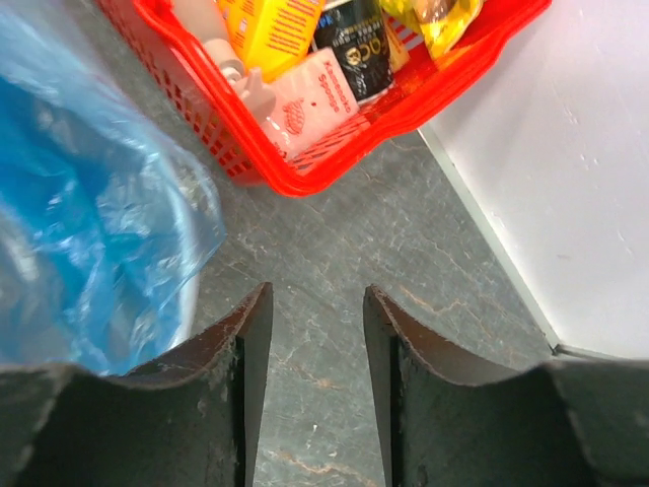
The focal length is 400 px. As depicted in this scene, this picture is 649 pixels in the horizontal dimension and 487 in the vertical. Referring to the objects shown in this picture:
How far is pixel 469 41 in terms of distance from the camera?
386 mm

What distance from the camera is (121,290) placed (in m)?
0.212

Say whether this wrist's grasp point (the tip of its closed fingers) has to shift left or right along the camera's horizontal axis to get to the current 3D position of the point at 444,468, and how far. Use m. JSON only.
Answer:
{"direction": "right", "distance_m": 0.022}

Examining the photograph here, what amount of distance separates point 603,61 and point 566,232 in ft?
0.782

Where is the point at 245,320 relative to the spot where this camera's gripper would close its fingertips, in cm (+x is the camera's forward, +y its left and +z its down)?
(-4.3, 1.8, 0.2)

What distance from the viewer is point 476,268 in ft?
2.027

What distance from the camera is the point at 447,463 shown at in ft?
0.203

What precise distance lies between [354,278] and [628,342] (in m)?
0.423

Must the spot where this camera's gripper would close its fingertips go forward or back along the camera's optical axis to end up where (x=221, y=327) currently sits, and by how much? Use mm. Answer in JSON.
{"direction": "back", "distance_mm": 47}

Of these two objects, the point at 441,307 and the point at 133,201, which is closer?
the point at 133,201

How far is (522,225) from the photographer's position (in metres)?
0.595

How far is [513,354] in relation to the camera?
645 millimetres

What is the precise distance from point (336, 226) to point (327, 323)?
0.417ft

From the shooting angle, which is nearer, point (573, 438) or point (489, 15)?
point (573, 438)

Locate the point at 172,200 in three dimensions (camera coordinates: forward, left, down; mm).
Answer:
(199, 75, -22)

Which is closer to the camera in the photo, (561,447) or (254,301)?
(561,447)

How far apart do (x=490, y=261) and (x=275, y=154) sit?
0.489 meters

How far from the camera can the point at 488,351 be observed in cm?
62.5

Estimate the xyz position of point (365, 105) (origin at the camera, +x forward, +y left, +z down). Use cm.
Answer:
(43.5, -4.7, -15.4)

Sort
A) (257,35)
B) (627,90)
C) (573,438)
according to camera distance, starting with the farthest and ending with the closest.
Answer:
(627,90) > (257,35) > (573,438)

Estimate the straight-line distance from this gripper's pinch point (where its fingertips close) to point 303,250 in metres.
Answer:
0.362

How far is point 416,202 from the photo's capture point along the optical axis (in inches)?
22.74

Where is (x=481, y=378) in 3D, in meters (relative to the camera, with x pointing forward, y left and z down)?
(0.064, -0.026, 0.022)

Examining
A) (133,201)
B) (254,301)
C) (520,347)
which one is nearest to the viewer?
(254,301)

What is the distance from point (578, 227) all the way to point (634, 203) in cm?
8.2

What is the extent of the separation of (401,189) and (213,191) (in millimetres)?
383

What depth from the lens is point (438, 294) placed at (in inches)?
23.21
